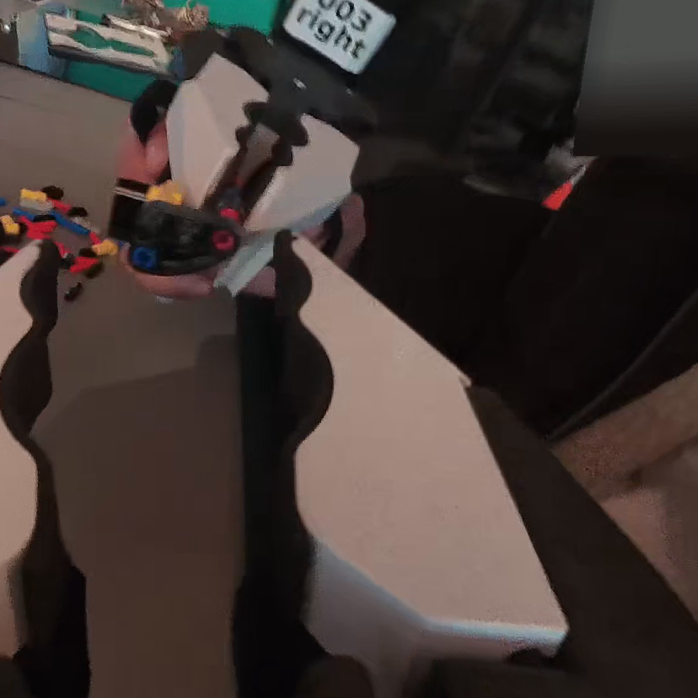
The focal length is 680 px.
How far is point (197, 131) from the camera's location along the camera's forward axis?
187mm

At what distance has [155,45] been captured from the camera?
94.0 cm

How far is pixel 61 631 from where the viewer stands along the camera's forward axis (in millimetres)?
205

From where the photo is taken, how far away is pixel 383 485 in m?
0.083

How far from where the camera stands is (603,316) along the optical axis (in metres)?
0.323

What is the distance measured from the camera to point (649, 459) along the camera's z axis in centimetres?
32.6

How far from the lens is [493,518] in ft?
0.269
